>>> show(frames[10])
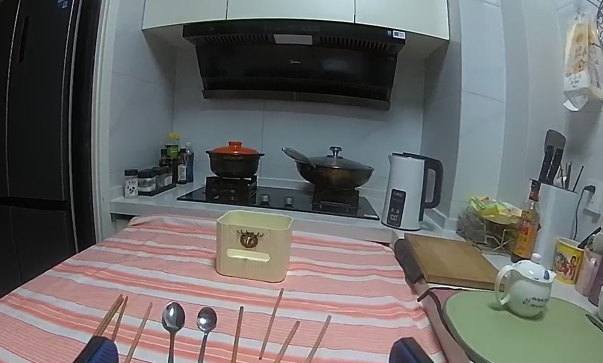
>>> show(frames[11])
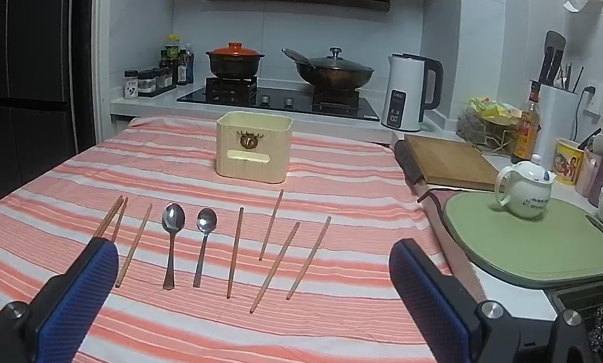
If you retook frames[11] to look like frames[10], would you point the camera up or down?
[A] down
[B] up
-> [B] up
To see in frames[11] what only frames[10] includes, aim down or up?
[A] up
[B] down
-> [A] up
